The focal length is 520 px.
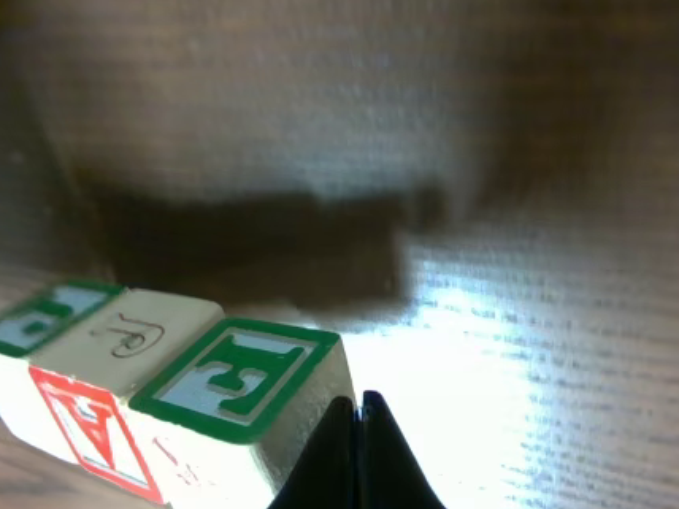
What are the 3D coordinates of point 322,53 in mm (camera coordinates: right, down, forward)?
(-4, -45, 115)

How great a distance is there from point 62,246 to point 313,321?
8.3cm

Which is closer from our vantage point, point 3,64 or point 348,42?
point 348,42

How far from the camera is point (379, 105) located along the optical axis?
115 millimetres

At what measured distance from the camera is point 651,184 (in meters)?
0.104

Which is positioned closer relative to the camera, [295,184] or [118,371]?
[118,371]

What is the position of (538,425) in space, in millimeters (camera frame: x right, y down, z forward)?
(50, 43, 128)

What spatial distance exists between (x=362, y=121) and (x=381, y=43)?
1.7 centimetres

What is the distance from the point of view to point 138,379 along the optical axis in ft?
0.327

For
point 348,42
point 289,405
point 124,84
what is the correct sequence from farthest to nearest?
point 124,84, point 348,42, point 289,405

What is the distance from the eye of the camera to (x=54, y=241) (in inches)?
6.23

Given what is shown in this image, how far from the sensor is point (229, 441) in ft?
0.276

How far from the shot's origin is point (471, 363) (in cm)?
12.8

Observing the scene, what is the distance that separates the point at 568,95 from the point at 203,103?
0.277 feet

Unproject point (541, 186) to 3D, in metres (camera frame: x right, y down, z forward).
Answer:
(0.044, -0.015, 0.110)

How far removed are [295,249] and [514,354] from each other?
60 mm

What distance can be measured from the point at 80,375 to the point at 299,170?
0.215ft

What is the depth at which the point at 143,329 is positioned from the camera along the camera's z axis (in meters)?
0.113

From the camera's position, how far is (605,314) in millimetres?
115

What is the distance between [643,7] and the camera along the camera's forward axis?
0.311 feet

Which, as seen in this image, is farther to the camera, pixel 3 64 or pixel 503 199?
pixel 3 64

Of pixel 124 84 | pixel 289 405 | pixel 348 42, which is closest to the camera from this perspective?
pixel 289 405

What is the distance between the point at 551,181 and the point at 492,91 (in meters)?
0.023
